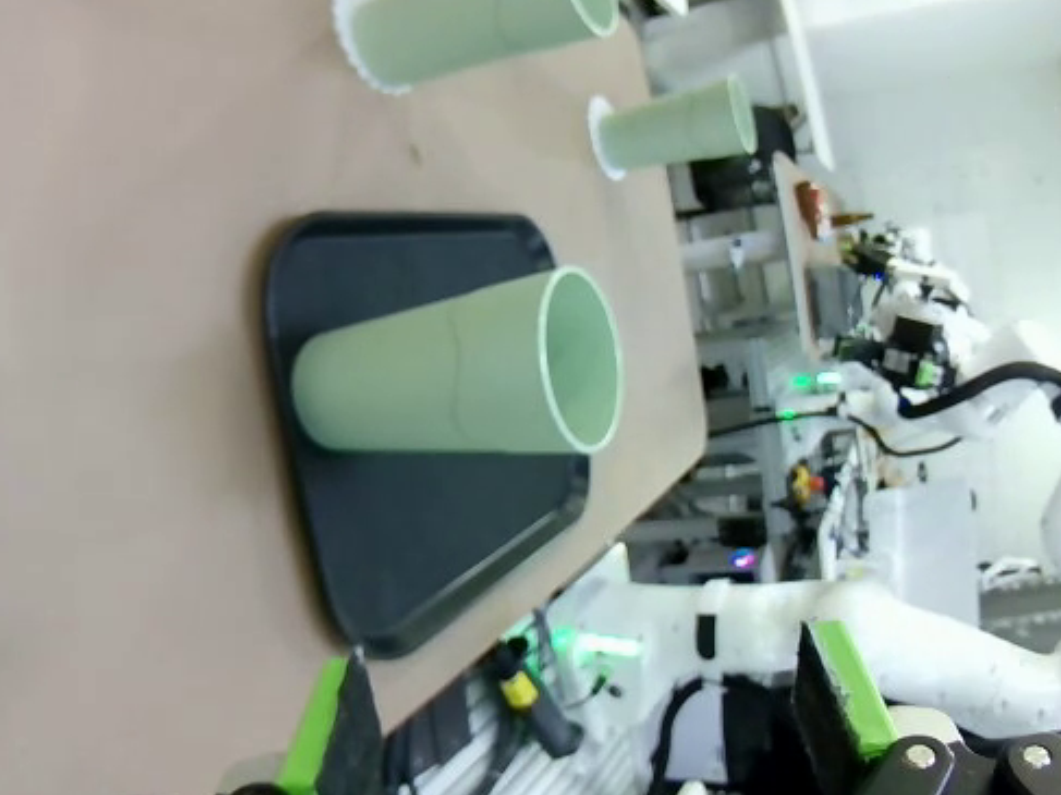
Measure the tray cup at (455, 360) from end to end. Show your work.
Actual size ≈ 17.2 cm
Endpoints: (295, 360), (622, 360)
Size in pixels = 622 − 295 = 327 px
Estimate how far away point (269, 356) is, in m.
0.396
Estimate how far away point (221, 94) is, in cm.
38.5
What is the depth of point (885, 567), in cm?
212.6
